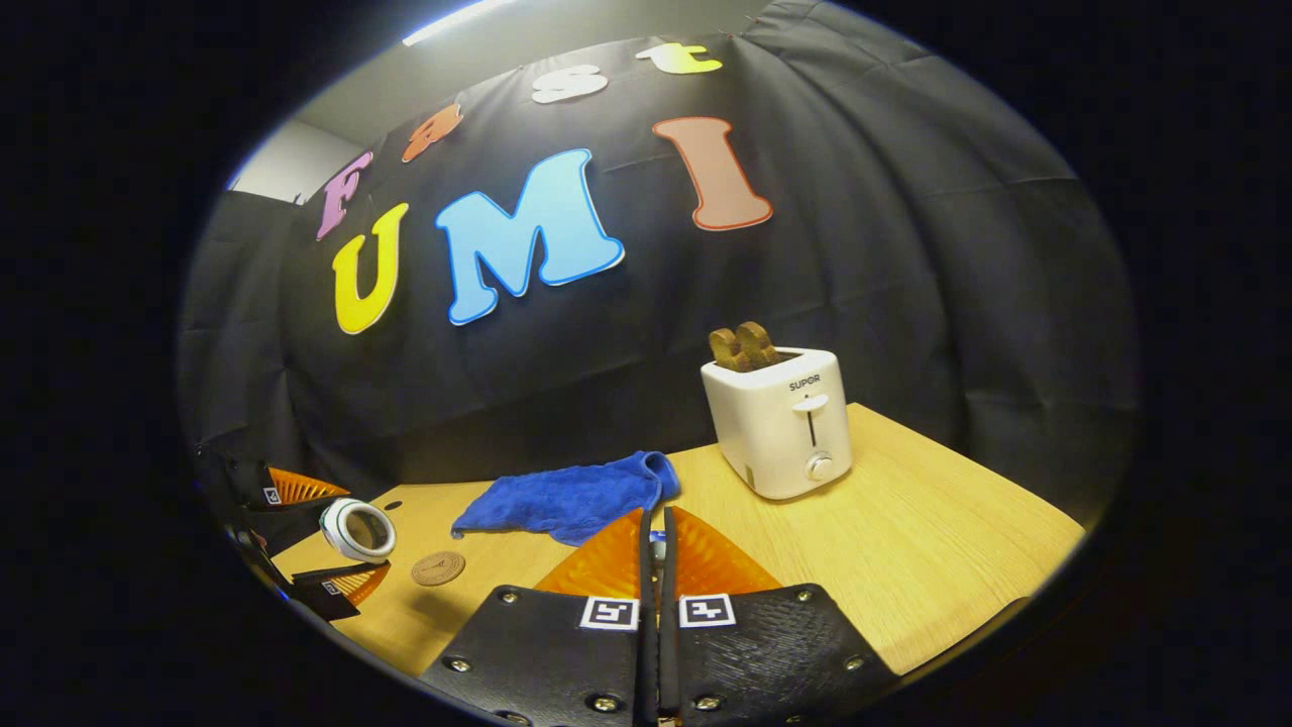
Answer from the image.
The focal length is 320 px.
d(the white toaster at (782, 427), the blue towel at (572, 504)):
29.6 centimeters
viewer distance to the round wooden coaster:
28.6 centimeters
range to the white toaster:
29.9 centimeters
